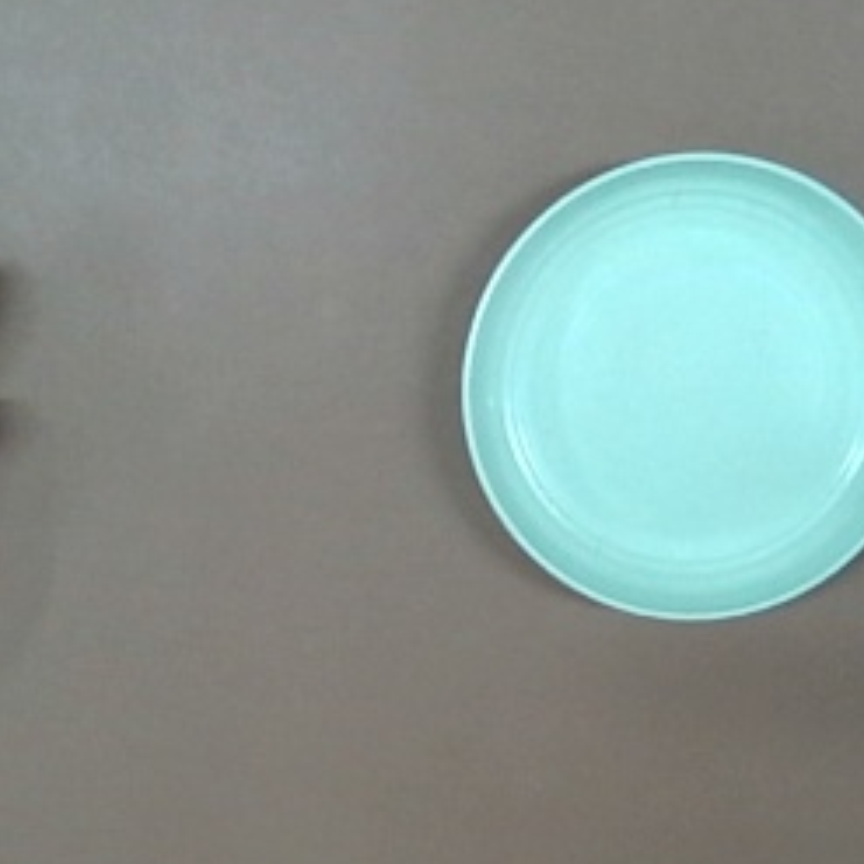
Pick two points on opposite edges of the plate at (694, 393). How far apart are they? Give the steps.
Actual span ≈ 19.8 cm
Edge pixels: (697, 155), (697, 617)
Apparent span = 617 − 155 = 462 px
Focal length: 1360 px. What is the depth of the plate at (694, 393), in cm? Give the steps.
Depth = focal length × actual span / apparent span = 1360 × 19.8 / 462 = 58.3 cm
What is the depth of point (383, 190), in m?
0.589
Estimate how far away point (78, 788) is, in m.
0.645
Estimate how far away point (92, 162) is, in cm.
58.9
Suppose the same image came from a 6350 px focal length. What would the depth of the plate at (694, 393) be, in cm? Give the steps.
Depth = focal length × actual span / apparent span = 6350 × 19.8 / 462 = 272.1 cm
